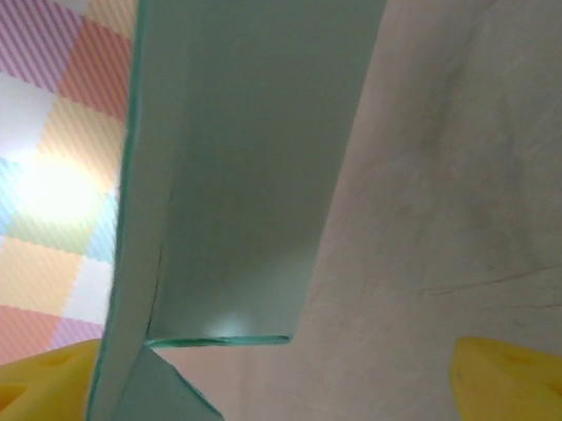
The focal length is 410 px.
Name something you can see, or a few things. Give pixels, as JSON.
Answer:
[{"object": "paper box", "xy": [255, 142]}]

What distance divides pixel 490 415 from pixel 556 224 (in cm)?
6.6

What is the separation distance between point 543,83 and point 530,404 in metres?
0.111

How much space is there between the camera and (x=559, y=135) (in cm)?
12.5

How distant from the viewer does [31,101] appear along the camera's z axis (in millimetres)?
434

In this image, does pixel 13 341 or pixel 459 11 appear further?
pixel 13 341

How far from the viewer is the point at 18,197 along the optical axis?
0.461 metres

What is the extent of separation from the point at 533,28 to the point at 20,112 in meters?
0.472

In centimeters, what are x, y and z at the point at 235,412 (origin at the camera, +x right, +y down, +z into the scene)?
(-2.6, 11.6, 23.6)

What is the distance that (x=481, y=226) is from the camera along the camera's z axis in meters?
0.138

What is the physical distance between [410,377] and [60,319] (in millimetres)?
506

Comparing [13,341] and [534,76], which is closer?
[534,76]

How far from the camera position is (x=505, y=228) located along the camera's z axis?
0.130 m

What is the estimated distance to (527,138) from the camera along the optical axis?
0.134 meters

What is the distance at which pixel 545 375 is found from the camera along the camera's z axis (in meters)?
0.071

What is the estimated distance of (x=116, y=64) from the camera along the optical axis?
0.449 meters

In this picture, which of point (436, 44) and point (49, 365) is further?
point (436, 44)

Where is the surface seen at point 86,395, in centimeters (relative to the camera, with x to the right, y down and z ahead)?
(-3.6, 3.5, 7.6)
